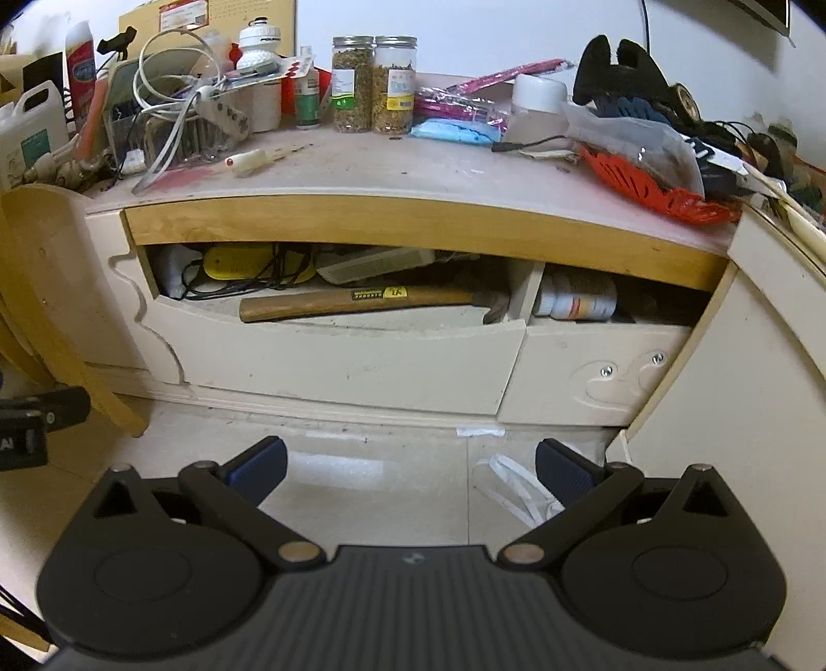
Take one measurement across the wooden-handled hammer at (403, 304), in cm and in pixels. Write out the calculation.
True span: about 32.2 cm
Edges: (240, 303), (508, 305)
Apparent span = sqrt((508 - 240)^2 + (305 - 303)^2) = 268 px
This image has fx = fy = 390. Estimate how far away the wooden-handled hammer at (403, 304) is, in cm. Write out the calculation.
Depth = focal length * true span / apparent span = 390 * 32.2 / 268 = 46.9 cm
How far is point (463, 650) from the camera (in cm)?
3.6
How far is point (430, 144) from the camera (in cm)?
44.5
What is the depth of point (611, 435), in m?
0.562
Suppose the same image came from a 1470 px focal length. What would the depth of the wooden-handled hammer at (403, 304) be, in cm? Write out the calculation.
Depth = focal length * true span / apparent span = 1470 * 32.2 / 268 = 176.6 cm
